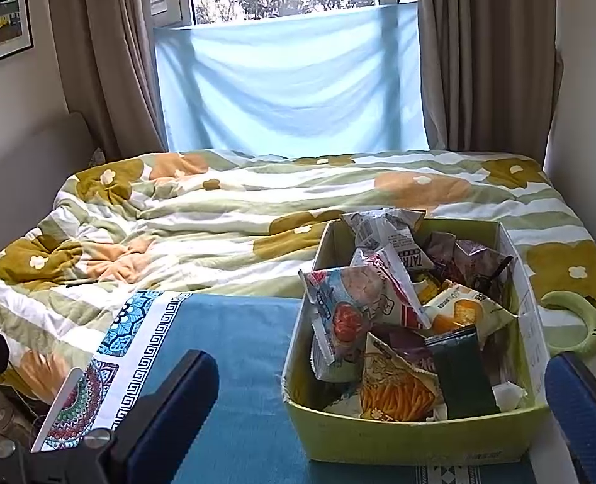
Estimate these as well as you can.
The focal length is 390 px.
bed (x, y):
(189, 218)
